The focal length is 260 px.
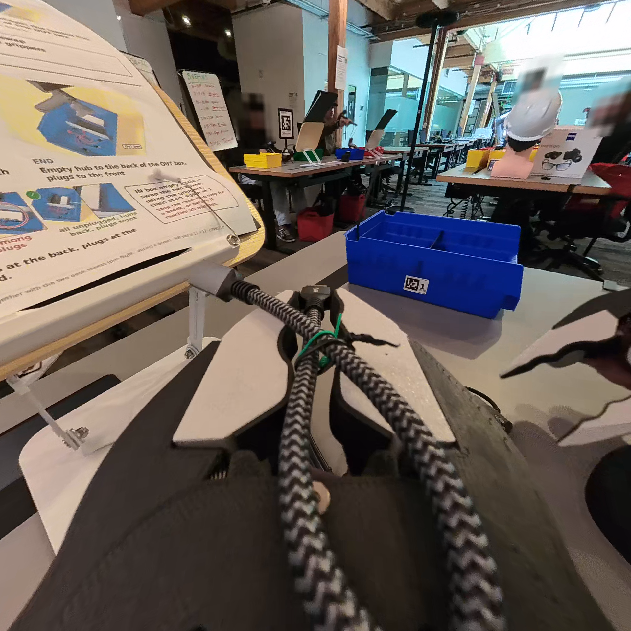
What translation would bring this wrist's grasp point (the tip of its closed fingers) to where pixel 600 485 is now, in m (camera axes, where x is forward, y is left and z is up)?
(0.080, -0.239, -0.154)

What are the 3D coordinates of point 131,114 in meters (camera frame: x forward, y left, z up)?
(0.249, 0.173, 0.190)

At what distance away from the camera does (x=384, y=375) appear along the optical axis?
3.15 inches

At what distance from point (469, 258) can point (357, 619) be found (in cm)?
44.5

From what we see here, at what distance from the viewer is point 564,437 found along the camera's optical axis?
0.222m

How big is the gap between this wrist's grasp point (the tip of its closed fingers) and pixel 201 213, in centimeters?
16.1

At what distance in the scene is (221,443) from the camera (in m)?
0.062

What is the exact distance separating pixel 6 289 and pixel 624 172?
8.841 feet

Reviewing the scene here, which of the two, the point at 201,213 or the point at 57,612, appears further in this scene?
the point at 201,213

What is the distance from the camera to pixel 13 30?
8.60 inches

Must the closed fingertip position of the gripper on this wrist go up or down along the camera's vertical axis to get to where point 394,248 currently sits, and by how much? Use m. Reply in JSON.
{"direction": "up", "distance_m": 0.104}

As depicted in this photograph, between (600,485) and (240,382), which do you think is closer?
(240,382)

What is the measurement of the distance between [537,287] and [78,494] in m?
0.745

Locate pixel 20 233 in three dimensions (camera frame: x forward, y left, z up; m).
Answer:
(0.165, 0.184, 0.051)

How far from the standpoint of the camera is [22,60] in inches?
8.20

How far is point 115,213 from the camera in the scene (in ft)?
0.668

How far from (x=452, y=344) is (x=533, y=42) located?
303.84 inches

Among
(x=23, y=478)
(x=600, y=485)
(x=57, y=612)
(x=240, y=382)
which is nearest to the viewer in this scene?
(x=57, y=612)

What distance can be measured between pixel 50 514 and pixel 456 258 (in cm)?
53.7

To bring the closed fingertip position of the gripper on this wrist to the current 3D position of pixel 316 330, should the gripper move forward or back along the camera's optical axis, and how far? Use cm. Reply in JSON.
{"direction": "back", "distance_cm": 4.9}

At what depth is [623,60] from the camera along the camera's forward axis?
4.386 m

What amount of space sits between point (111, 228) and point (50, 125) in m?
0.096

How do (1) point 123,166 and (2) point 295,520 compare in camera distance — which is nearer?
(2) point 295,520

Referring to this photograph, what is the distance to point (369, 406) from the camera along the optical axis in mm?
71

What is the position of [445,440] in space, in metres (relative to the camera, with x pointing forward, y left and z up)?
(0.063, -0.031, -0.030)

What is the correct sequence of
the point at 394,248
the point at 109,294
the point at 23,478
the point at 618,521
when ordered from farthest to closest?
the point at 394,248
the point at 23,478
the point at 618,521
the point at 109,294

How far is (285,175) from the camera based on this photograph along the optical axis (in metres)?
2.091
